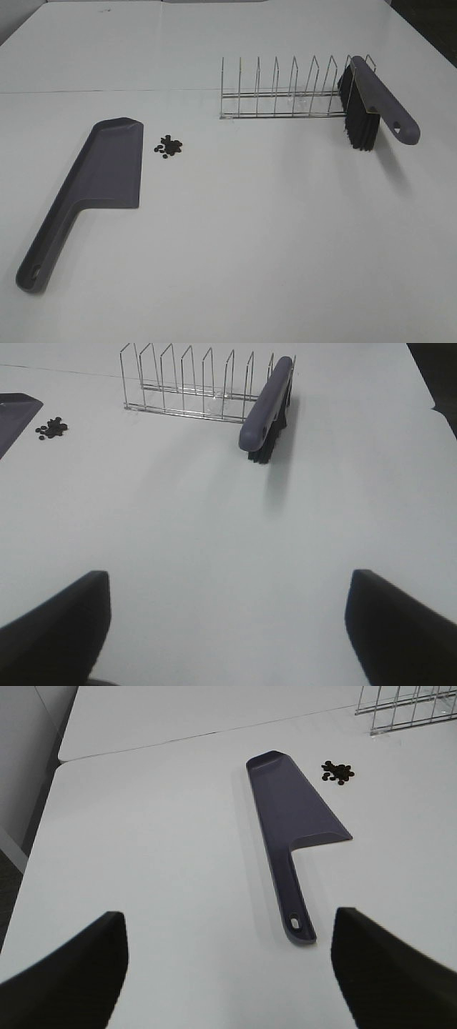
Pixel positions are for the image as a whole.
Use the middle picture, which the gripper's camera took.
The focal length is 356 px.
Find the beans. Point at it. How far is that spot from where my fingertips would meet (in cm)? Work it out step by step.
Where the fingertips would meet: at (228, 594), depth ≈ 12.0 cm
Beans: at (51, 428), depth ≈ 59.8 cm
Forward = object depth - fingertip depth = 59.8 - 12.0 = 47.8 cm
Right of the fingertips ≈ -29.3 cm
Down from the fingertips ≈ -15.4 cm
Distance = √(forward² + right² + down²) = √(47.8² + (-29.3)² + (-15.4)²) = 58.1 cm
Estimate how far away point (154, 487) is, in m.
0.510
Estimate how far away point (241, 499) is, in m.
0.498
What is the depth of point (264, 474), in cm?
54.0
